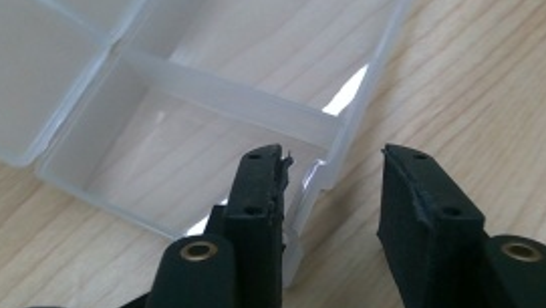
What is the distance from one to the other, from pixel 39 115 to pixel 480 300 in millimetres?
136

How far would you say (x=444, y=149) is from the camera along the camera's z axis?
4.75 inches

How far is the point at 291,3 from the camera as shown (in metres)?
0.150

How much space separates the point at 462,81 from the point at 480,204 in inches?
1.50

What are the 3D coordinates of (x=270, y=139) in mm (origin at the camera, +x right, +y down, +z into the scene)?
(0, -4, 131)

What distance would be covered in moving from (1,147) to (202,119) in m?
0.064

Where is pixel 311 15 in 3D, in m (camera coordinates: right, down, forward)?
(0.013, -0.047, 0.147)

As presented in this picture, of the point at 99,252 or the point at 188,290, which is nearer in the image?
the point at 188,290

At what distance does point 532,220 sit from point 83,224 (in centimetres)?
12.4

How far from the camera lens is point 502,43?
0.431 feet

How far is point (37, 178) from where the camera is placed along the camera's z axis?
0.138 metres

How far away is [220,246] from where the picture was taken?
71 millimetres

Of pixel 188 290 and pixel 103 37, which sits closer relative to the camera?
pixel 188 290

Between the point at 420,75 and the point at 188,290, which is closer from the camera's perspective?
the point at 188,290

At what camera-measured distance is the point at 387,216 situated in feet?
0.315

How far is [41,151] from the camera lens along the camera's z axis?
0.141 m

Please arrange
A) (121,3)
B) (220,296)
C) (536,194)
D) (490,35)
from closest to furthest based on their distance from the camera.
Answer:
(220,296)
(536,194)
(490,35)
(121,3)

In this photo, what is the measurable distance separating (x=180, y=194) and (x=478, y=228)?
8.4 cm

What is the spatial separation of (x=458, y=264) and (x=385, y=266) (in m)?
0.041

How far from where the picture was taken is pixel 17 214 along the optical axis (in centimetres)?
13.4

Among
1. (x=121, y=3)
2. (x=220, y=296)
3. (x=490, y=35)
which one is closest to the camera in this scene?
(x=220, y=296)

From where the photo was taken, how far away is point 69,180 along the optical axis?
136 mm

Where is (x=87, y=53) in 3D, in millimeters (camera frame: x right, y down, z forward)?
(-62, -34, 149)
